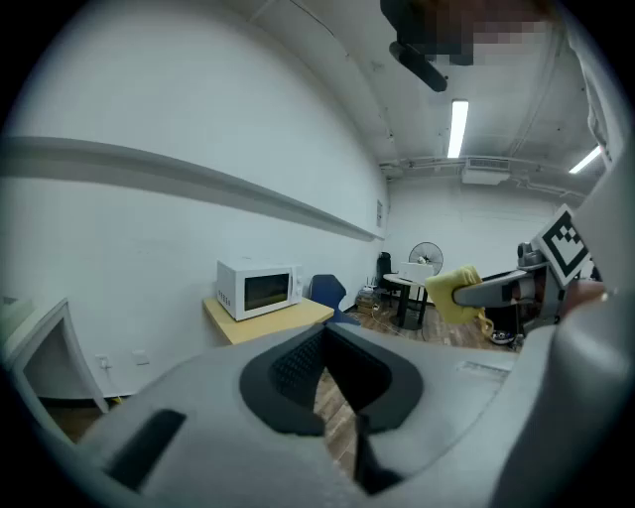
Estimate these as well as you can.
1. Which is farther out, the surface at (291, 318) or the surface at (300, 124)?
the surface at (300, 124)
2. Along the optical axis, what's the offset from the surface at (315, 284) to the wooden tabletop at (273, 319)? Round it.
-80 cm
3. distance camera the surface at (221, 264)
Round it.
74 cm
